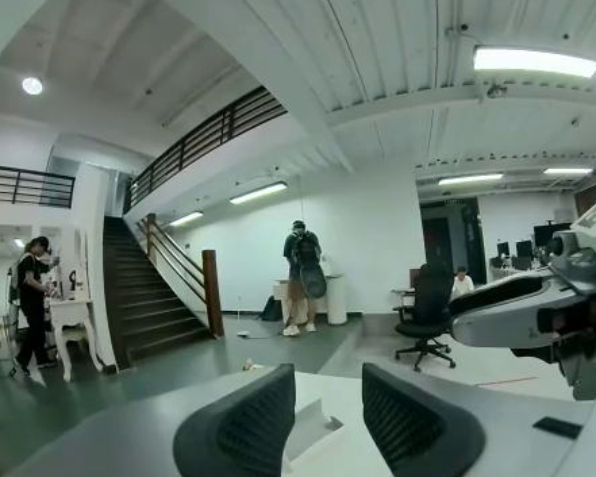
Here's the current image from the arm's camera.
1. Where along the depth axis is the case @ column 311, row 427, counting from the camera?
0.370 m
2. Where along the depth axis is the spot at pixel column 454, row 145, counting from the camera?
2.507 m
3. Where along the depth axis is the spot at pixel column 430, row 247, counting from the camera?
5.099 m
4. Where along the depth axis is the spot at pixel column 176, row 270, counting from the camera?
3.348 m
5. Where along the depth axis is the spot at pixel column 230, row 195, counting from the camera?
4.271 m
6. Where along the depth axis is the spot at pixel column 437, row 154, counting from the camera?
2.853 m
